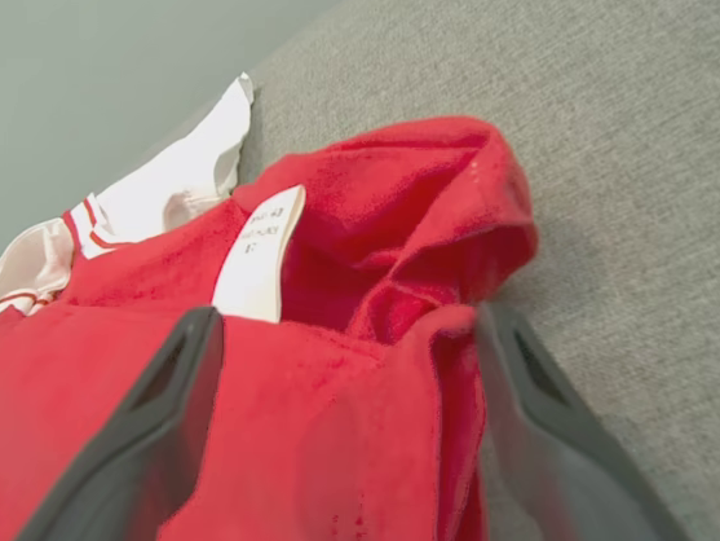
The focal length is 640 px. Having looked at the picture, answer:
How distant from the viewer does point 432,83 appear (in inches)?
8.88

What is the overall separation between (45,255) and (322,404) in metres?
0.25

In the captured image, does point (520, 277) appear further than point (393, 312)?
Yes

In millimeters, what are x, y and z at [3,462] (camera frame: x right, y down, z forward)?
(-135, 73, 233)

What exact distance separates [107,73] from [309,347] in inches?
26.24

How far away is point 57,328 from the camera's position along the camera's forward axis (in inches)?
9.52

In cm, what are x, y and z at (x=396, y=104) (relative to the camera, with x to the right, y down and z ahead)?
(1.3, -6.0, 23.2)

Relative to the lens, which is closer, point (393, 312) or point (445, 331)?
point (445, 331)

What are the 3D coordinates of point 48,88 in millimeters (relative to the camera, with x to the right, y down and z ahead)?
(-351, -205, 700)

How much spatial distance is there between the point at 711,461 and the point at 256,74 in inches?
11.79

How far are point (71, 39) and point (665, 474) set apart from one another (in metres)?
0.71

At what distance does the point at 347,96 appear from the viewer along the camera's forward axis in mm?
260

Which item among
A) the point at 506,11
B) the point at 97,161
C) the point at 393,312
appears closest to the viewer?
the point at 393,312

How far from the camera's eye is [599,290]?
144 mm

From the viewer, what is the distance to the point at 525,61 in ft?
0.66

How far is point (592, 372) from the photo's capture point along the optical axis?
0.443ft

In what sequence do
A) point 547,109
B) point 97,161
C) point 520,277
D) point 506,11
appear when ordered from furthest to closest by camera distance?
point 97,161
point 506,11
point 547,109
point 520,277

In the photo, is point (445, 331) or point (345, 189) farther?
point (345, 189)

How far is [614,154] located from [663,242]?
3.1 cm

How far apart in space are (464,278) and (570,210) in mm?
42

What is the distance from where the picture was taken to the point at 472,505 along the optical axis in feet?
0.39

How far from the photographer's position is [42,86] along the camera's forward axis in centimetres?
69.7

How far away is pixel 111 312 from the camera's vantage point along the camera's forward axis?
22.5 centimetres
